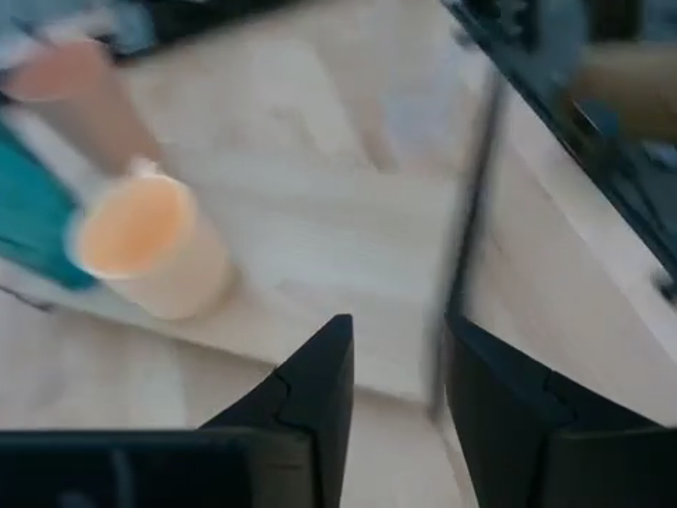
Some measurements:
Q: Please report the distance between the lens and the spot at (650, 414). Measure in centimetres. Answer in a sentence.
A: Seen from the camera, the spot at (650, 414) lies at a depth of 31.0 cm.
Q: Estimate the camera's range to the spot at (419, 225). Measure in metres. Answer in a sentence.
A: The depth of the spot at (419, 225) is 0.379 m.
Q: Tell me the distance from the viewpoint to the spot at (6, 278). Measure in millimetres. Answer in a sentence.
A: Along the camera's viewing axis, the spot at (6, 278) is 490 mm out.
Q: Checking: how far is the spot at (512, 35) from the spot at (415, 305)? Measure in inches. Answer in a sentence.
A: The real-world distance between the spot at (512, 35) and the spot at (415, 305) is approximately 16.3 in.
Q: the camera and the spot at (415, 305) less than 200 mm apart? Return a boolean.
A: false
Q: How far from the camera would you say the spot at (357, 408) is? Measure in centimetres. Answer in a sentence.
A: In this image, the depth of the spot at (357, 408) is roughly 35.3 cm.
